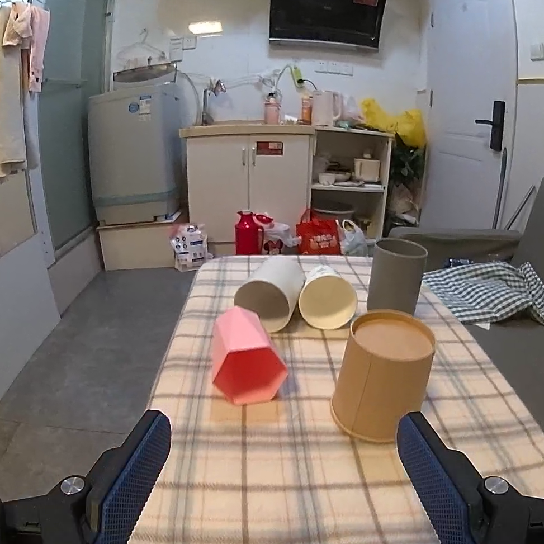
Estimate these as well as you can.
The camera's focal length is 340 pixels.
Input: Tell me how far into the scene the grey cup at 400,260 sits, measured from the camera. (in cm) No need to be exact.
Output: 40 centimeters.
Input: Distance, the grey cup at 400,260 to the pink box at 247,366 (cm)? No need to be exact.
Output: 23 centimeters.
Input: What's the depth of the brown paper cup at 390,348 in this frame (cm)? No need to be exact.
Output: 26 centimeters.
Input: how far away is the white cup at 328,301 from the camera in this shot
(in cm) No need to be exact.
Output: 43 centimeters.
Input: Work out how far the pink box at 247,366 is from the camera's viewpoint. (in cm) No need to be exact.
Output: 30 centimeters.
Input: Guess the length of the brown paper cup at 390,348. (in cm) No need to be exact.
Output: 12 centimeters.
